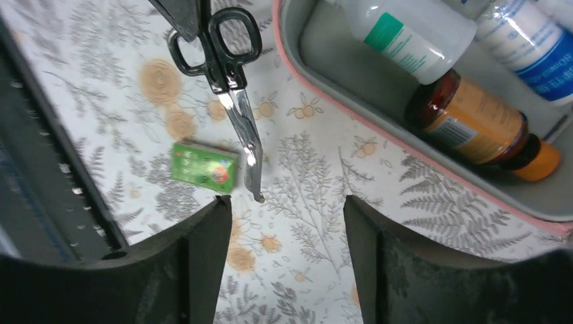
| the small green cardboard carton width across (m) | 0.037 |
| the small green cardboard carton size along longest axis (m) | 0.058 |
| closest between the small green cardboard carton and the white bottle @ [414, 30] | white bottle |
